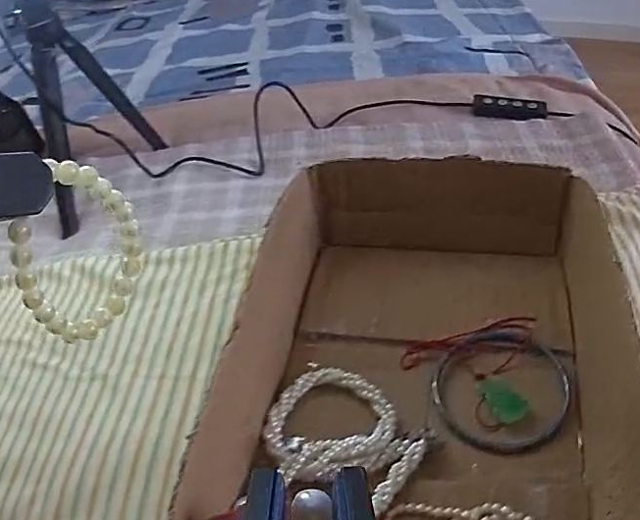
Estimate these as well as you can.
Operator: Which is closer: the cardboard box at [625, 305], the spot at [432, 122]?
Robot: the cardboard box at [625, 305]
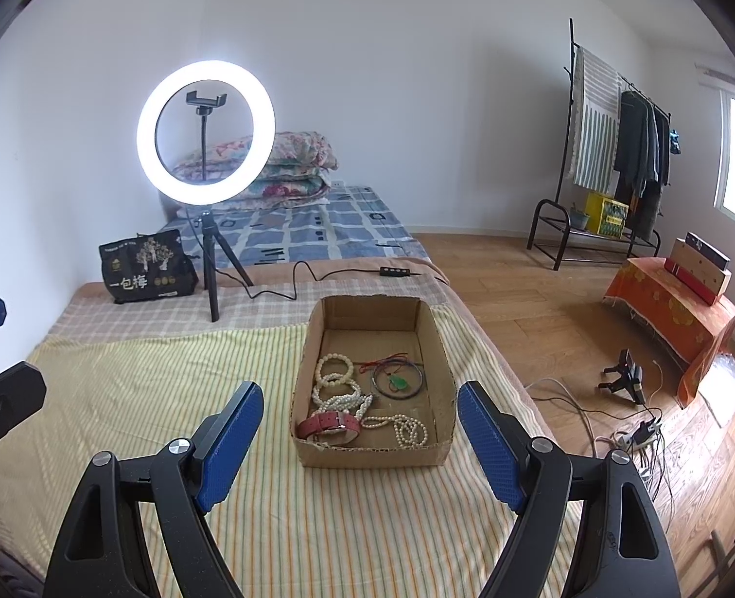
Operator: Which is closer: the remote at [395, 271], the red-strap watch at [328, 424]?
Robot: the red-strap watch
